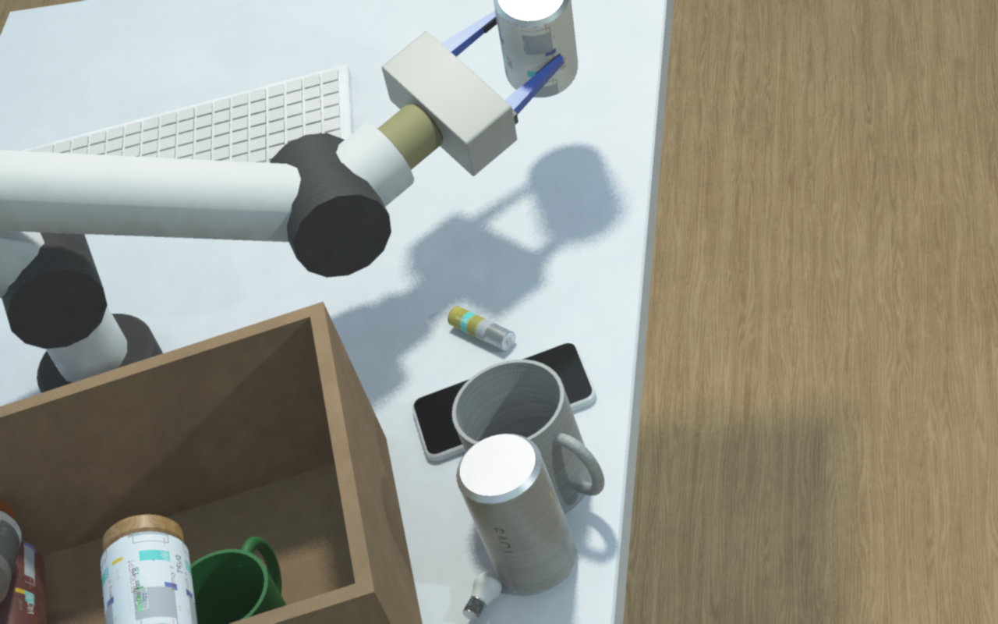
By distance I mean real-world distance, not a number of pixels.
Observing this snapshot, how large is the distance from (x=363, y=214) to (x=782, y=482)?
4.032 feet

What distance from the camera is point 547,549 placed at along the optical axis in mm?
1639

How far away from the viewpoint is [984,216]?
311.4cm

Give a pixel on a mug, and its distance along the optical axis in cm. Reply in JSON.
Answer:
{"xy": [525, 412], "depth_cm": 175.5}

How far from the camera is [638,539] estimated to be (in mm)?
2877

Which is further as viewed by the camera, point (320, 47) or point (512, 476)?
point (320, 47)

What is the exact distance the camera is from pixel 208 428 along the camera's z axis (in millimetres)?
1766

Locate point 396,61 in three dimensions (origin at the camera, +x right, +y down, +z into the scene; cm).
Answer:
(-8.8, -21.5, 185.8)

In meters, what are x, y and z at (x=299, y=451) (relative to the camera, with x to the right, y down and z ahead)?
(-0.167, 0.116, 1.802)

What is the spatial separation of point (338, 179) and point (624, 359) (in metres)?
0.283

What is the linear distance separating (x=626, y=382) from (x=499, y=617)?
245 millimetres

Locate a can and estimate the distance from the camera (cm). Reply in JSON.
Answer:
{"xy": [537, 41], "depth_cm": 184.6}

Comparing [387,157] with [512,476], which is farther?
[387,157]

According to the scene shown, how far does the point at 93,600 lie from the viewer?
5.853 ft

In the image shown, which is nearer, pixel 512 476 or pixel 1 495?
pixel 512 476

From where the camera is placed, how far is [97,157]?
5.836 ft

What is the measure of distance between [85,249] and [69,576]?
281 mm

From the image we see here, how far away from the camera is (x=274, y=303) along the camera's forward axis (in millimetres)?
1980

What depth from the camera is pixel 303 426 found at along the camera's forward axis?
1.783 meters
